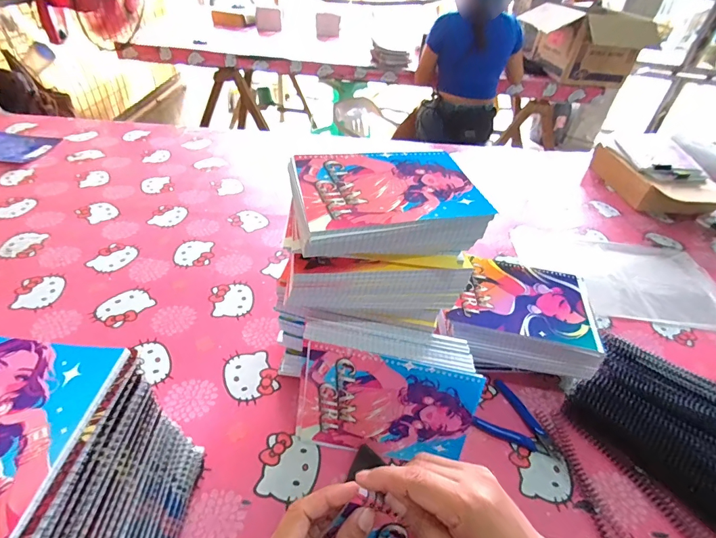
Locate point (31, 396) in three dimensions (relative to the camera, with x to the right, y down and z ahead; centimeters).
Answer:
(-23.5, 9.1, 28.0)

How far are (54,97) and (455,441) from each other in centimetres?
176.5

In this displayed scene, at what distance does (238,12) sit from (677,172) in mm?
2435

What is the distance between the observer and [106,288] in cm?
67.6

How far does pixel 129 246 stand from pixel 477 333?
0.665 metres

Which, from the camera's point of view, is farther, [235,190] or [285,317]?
[235,190]

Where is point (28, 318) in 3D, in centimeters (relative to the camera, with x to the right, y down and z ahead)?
(-51.7, 7.8, 61.1)

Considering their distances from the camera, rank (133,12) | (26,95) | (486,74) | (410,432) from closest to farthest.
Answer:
(410,432)
(26,95)
(133,12)
(486,74)

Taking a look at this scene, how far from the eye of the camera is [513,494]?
18.68 inches

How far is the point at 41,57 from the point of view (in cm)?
148.9

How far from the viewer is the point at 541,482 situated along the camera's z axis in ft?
1.591

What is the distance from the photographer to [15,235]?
76.0 centimetres

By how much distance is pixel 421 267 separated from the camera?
433 millimetres

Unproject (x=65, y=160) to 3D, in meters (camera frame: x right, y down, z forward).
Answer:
(-0.746, -0.277, 0.995)

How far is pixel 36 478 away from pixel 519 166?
1.511m

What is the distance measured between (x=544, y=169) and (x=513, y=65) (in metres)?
0.729

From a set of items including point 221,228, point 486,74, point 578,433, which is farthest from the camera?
point 486,74

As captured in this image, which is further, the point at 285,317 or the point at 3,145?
the point at 3,145

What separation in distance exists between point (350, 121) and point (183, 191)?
5.672 feet

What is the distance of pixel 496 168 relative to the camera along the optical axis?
4.732 feet

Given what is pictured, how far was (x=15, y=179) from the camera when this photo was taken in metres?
0.915

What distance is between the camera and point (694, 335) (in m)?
0.692

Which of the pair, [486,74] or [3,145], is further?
[486,74]
